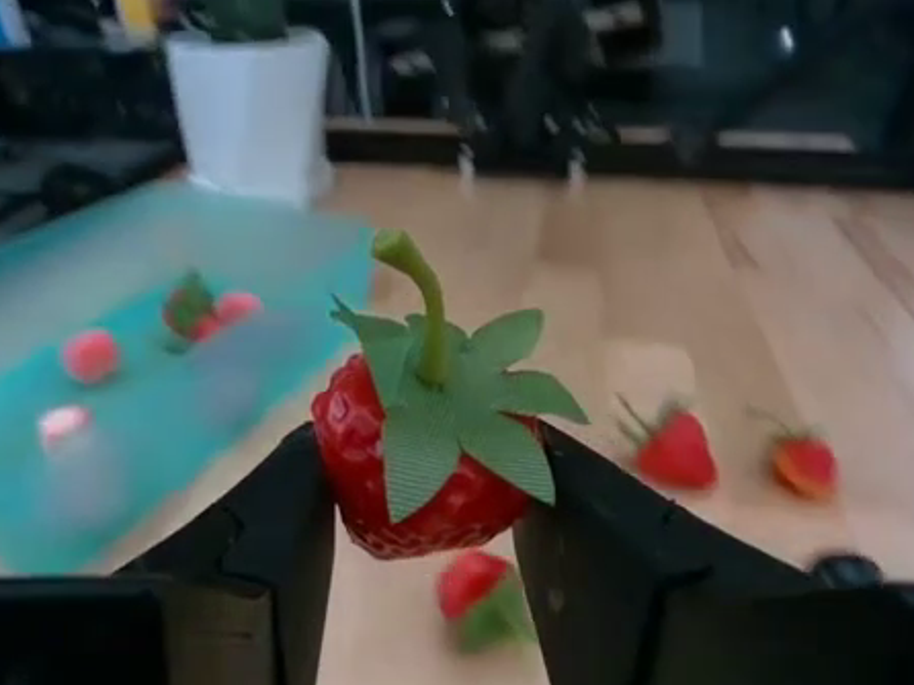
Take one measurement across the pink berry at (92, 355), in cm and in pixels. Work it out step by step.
Actual size: about 3.0 cm
Edge pixels: (67, 372), (113, 341)
Apparent size = sqrt((113 - 67)^2 + (372 - 341)^2) = 55 px
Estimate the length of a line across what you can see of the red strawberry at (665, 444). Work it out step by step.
Actual size: about 2.8 cm
Edge pixels: (638, 451), (704, 435)
Apparent size = sqrt((704 - 638)^2 + (451 - 435)^2) = 68 px
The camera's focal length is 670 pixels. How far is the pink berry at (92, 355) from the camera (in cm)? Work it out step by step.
Depth = focal length * actual size / apparent size = 670 * 3.0 / 55 = 36.5 cm
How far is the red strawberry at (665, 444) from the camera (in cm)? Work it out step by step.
Depth = focal length * actual size / apparent size = 670 * 2.8 / 68 = 27.6 cm
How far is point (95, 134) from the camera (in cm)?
386.9
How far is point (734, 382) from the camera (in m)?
0.37
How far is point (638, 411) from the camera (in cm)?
35.0
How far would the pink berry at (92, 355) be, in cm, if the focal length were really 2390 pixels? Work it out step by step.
Depth = focal length * actual size / apparent size = 2390 * 3.0 / 55 = 130.4 cm
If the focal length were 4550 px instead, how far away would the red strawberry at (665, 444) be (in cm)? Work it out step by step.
Depth = focal length * actual size / apparent size = 4550 * 2.8 / 68 = 187.4 cm
